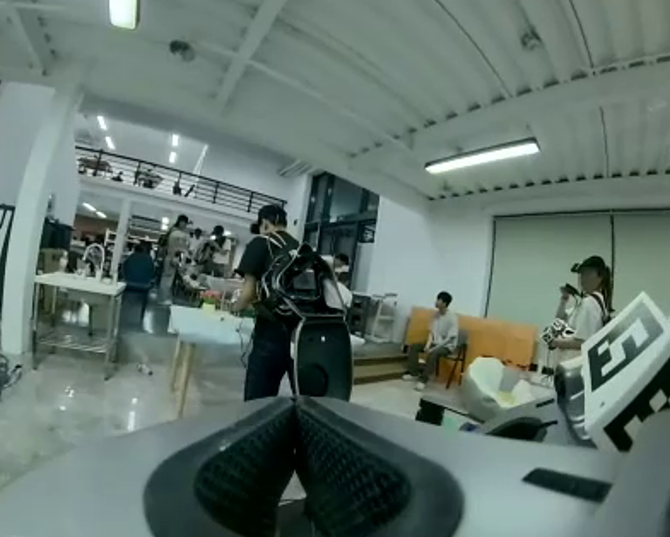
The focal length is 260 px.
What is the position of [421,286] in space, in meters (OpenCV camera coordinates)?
(1.615, 0.330, 4.819)

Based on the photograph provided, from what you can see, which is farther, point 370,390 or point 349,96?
point 370,390

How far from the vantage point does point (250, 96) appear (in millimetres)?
2386

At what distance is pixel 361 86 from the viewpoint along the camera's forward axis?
7.189 feet

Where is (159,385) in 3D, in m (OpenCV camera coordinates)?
(-1.566, 1.086, 1.907)

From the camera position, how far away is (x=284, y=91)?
2.32 meters

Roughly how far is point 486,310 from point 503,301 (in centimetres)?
31.1

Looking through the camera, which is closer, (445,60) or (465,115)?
(445,60)

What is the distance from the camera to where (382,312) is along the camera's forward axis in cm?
493.2

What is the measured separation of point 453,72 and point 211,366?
380.8cm

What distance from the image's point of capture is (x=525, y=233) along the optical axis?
3881 mm

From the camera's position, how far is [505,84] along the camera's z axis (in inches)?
71.77

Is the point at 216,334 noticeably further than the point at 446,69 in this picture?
No

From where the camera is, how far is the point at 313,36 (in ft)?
5.37

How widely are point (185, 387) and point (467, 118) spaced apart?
3379 mm

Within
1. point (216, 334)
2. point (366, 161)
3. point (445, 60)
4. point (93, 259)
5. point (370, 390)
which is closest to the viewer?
point (216, 334)

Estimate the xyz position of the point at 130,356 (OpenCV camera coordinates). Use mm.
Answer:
(-2126, 947, 2143)

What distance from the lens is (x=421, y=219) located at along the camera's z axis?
5.01m

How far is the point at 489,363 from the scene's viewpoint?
308.2 centimetres

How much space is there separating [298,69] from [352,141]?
133.0 centimetres

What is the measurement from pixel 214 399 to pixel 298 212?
4752mm

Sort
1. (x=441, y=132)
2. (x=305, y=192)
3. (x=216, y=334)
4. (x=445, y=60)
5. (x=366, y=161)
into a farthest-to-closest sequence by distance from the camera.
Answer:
1. (x=305, y=192)
2. (x=366, y=161)
3. (x=441, y=132)
4. (x=445, y=60)
5. (x=216, y=334)

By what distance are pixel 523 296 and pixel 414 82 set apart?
3.54 m
